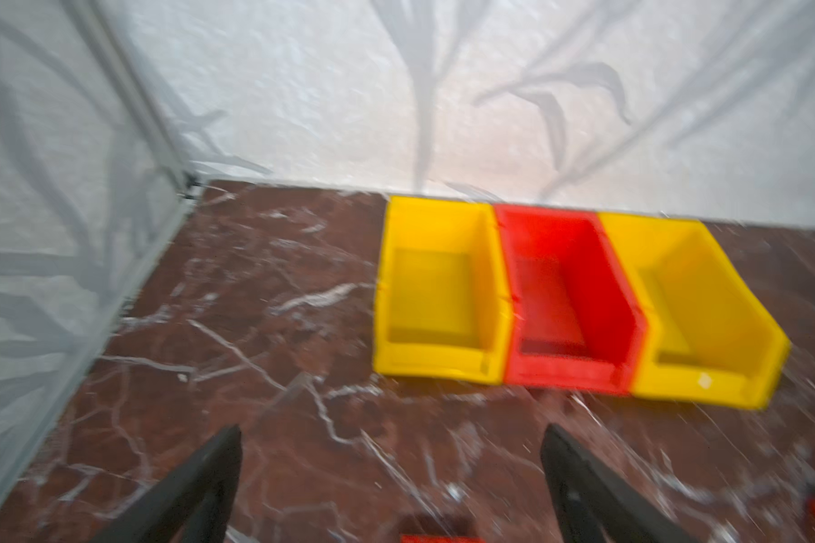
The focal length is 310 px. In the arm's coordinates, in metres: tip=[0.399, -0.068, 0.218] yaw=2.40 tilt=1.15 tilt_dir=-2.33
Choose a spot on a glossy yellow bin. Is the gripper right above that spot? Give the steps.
Glossy yellow bin: pixel (442, 302)
Where the gripper would land: (377, 503)
Error right in the picture ≈ 0.074 m
Error up in the picture ≈ 0.183 m
Picture right, in the arm's axes = (cos(yaw), sin(yaw)) = (cos(2.40), sin(2.40)) = (-0.737, 0.675)
Picture up, in the arm's axes = (-sin(yaw), cos(yaw)) = (-0.675, -0.737)
Move = error right × picture right + error up × picture up = 0.074 × (-0.737, 0.675) + 0.183 × (-0.675, -0.737) = (-0.178, -0.085) m
New position = tip + move = (0.399, -0.068) + (-0.178, -0.085) = (0.221, -0.153) m
Length of the move = √((-0.178)² + (-0.085)²) = 0.197 m
Lined up (within 0.02 m)? 0.197 ≥ 0.02, so no
